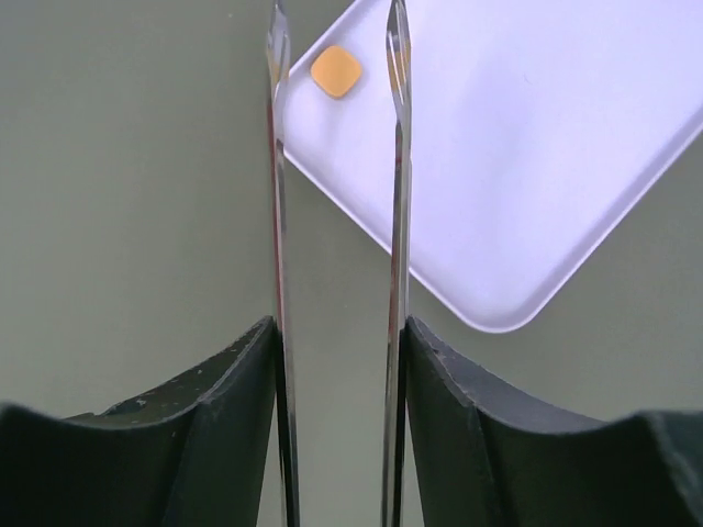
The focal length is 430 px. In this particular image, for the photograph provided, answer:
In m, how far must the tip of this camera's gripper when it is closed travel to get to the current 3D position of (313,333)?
0.139

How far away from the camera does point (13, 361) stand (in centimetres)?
27.4

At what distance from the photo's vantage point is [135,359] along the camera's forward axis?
0.913 feet

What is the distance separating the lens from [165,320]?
279 mm

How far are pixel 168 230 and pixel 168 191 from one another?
25mm

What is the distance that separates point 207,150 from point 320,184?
7.8 cm

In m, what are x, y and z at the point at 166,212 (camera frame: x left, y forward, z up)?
(0.120, 0.277, 0.035)

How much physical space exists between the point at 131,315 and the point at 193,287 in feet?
0.146

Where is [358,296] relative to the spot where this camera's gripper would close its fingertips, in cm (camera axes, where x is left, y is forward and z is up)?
(-0.8, 13.6, 0.0)

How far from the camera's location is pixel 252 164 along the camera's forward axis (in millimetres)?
280

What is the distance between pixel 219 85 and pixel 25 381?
229mm

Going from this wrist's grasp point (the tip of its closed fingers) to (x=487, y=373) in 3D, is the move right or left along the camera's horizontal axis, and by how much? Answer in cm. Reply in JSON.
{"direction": "right", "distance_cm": 3.4}

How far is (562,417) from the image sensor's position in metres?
0.069

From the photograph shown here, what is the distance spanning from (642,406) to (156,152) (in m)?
0.372

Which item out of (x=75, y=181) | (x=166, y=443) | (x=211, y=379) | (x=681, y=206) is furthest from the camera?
(x=681, y=206)

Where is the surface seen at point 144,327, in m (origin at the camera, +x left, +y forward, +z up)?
(0.134, 0.278, -0.039)

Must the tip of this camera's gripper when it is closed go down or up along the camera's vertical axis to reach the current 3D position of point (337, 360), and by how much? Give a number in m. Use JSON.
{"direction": "down", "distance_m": 0.042}

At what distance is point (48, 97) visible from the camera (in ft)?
0.892

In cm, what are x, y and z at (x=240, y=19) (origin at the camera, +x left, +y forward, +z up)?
(7.2, 27.7, 16.1)

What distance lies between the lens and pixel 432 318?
11.34 inches

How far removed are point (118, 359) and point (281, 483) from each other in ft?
0.440

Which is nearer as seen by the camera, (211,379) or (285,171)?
(211,379)

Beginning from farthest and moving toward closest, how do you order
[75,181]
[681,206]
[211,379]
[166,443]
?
1. [681,206]
2. [75,181]
3. [211,379]
4. [166,443]

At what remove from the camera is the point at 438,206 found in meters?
0.285

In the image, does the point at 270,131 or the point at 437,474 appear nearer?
the point at 437,474

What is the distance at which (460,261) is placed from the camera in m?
0.287

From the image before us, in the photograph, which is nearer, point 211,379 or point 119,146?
point 211,379
